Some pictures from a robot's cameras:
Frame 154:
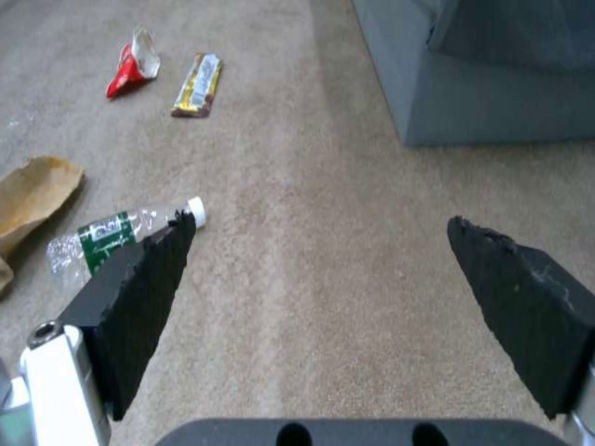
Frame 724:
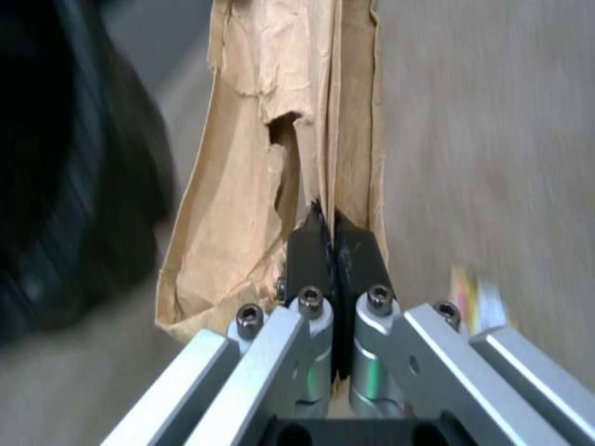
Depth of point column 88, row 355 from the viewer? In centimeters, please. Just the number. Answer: 50.6
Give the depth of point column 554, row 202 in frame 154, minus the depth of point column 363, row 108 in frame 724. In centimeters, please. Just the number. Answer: 29.6
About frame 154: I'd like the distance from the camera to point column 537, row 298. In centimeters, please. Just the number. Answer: 8.2
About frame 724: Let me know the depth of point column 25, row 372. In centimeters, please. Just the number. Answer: 52.6
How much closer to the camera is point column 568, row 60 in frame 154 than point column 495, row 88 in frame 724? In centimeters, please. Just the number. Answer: 17.0
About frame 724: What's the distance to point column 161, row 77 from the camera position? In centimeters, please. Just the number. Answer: 86.6
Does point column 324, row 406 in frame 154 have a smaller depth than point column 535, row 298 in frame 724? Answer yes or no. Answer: yes
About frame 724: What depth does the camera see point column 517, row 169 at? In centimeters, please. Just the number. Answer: 44.8
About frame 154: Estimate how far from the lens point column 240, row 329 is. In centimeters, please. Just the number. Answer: 35.6
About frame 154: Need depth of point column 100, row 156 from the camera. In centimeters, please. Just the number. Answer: 53.7
